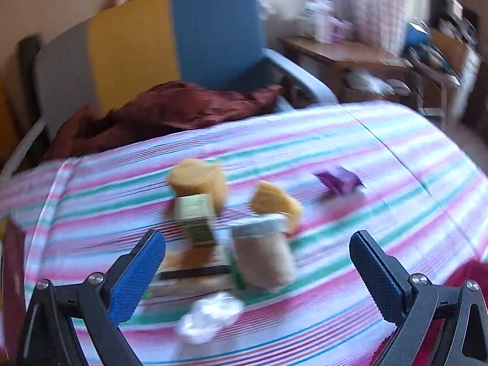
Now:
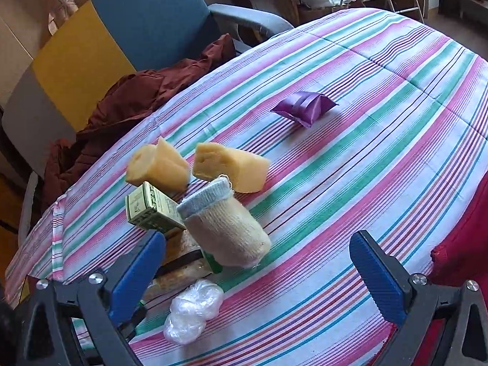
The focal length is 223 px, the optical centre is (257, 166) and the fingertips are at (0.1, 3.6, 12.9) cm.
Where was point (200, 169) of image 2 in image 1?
[260, 202]
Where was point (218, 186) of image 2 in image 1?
[281, 221]
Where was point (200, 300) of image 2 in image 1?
[223, 307]
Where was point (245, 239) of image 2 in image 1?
[283, 267]
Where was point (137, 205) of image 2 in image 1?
[192, 210]
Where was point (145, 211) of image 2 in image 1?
[200, 218]
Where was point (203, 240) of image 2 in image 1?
[246, 259]
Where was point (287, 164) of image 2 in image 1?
[316, 220]
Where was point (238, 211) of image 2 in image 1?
[283, 244]
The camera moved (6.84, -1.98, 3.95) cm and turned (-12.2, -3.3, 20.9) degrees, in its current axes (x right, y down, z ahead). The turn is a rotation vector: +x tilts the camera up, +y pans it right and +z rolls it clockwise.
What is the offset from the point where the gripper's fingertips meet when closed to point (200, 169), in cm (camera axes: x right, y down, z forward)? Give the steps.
Match in image 1: (260, 202)
Lens distortion: small
Corrected for the turn = (260, 202) rotated by (12.2, 3.3, -20.9) degrees = (277, 150)
Shift in x = 277 − 200 = 77 px
Pixels from centre = 277 − 257 = 20 px
Depth = (focal length × move right − pixels from centre × move ahead) / shift = (223 × 6.84 − 20 × 3.95) / 77 = (1525.32 − 79) / 77 = 1446.32 / 77 = 18.8 cm
Right of the camera = (x − centre x) × depth / focal length = (200 − 257) × 18.8 / 223 = -4.8 cm
Down from the camera = (y − centre y) × depth / focal length = (169 − 166) × 18.8 / 223 = 0.3 cm
Offset = (right, down, depth) − fingertips = (-4.8, 0.3, 18.8) − (0.1, 3.6, 12.9) = (-4.9, -3.3, 5.9) cm
Between the fingers? no
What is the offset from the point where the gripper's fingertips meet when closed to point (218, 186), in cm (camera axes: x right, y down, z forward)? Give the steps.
Match in image 1: (281, 221)
Lens distortion: small
Corrected for the turn = (281, 221) rotated by (12.2, 3.3, -20.9) degrees = (302, 160)
Shift in x = 302 − 218 = 84 px
Pixels from centre = 302 − 257 = 45 px
Depth = (focal length × move right − pixels from centre × move ahead) / shift = (223 × 6.84 − 45 × 3.95) / 84 = (1525.32 − 177.75) / 84 = 1347.57 / 84 = 16.0 cm
Right of the camera = (x − centre x) × depth / focal length = (218 − 257) × 16.0 / 223 = -2.8 cm
Down from the camera = (y − centre y) × depth / focal length = (186 − 166) × 16.0 / 223 = 1.4 cm
Offset = (right, down, depth) − fingertips = (-2.8, 1.4, 16.0) − (0.1, 3.6, 12.9) = (-2.9, -2.2, 3.1) cm
Between the fingers? no
